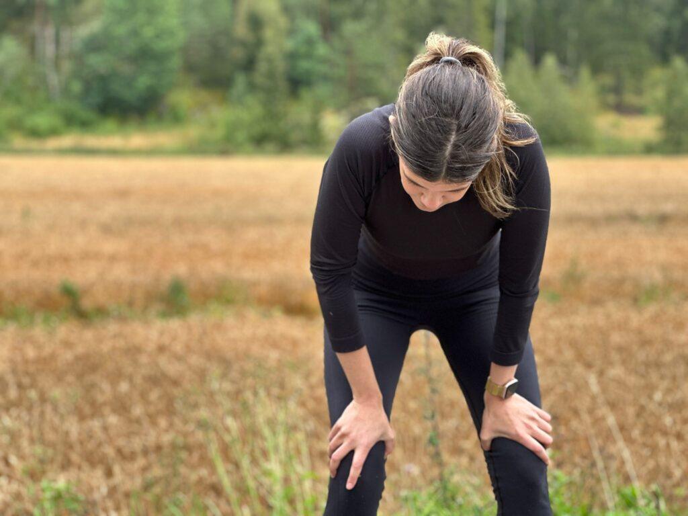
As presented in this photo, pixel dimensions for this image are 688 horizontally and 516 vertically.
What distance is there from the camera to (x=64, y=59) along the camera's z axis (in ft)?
164

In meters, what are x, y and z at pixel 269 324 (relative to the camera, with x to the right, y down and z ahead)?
(-0.69, 0.62, 7.32)

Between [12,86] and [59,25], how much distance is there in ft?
23.2

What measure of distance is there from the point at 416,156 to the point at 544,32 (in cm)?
5331

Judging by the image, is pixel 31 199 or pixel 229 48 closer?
pixel 31 199

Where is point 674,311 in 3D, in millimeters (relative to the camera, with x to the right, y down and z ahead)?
(3069, 496, 7336)

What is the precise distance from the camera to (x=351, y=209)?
2299 mm

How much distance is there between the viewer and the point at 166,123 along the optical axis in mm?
47562

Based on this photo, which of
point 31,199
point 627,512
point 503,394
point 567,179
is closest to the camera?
point 503,394

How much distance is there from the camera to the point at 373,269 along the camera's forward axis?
2.66 m

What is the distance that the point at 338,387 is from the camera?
8.37 feet

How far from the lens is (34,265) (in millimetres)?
9820

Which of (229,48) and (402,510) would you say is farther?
(229,48)

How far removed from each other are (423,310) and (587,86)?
45883 millimetres

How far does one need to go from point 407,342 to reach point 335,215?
24.0 inches

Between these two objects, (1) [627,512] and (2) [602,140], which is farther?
(2) [602,140]

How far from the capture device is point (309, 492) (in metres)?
3.84

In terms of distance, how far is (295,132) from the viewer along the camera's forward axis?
43031 millimetres

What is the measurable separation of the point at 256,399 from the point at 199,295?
147 inches

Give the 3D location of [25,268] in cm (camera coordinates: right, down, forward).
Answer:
(-382, 12, 947)

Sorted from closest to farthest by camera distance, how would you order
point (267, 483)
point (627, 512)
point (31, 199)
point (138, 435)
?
point (627, 512) < point (267, 483) < point (138, 435) < point (31, 199)

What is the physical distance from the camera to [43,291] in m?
8.46

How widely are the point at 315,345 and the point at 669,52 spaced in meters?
36.4
